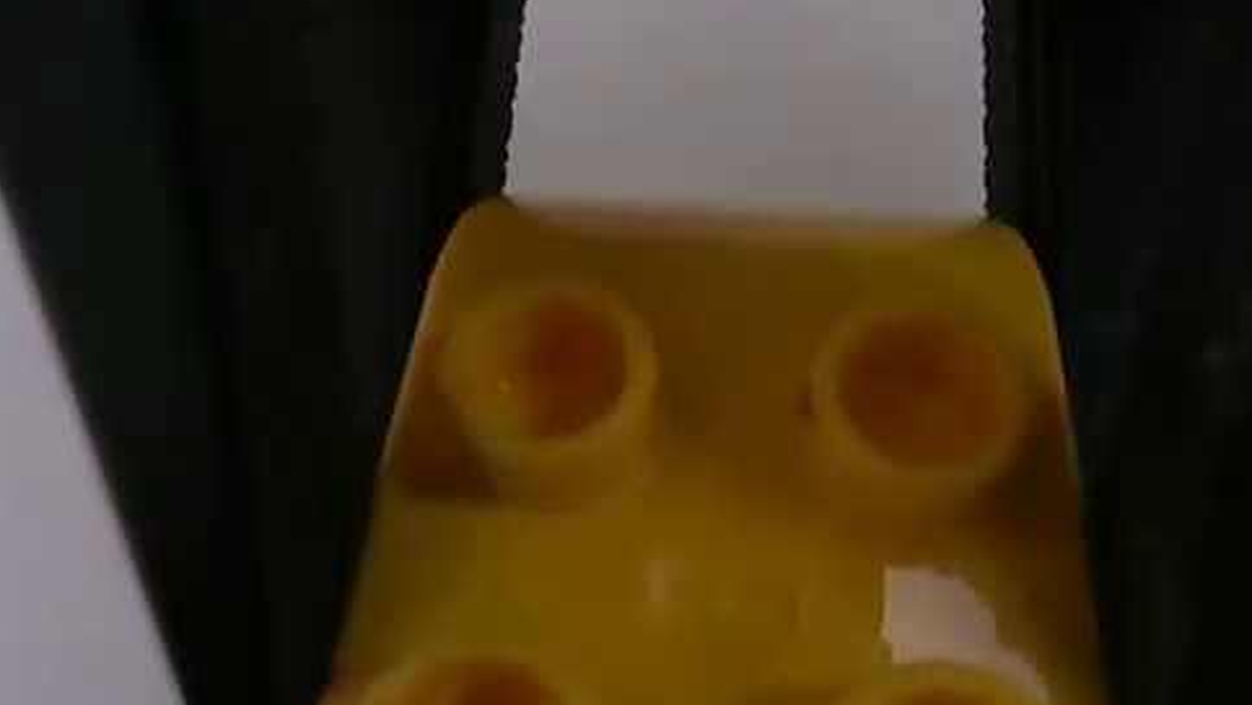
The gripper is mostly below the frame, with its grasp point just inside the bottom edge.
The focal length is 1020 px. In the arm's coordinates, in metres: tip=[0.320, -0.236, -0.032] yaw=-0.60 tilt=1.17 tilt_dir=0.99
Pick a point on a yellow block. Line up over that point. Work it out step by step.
Yellow block: pixel (711, 558)
Going straight down, the gripper lands at: (691, 687)
Gap right in the picture: about 0.003 m
Gap up in the picture: about -0.009 m (measured in the arm's xy plane; from this camera angle, the point appears above the landing spot)
Picture right, in the arm's axes = (cos(yaw), sin(yaw)) = (cos(-0.60), sin(-0.60)) = (0.825, -0.565)
Picture up, in the arm's axes = (-sin(yaw), cos(yaw)) = (0.565, 0.825)
Move = gap right * picture right + gap up * picture up = 0.003 * (0.825, -0.565) + (-0.009) * (0.565, 0.825) = (-0.003, -0.009) m
New position = tip + move = (0.320, -0.236) + (-0.003, -0.009) = (0.317, -0.245) m
Distance to move = sqrt((-0.003)^2 + (-0.009)^2) = 0.009 m
Lined up before the move (within 0.02 m)? 0.009 < 0.02, so yes
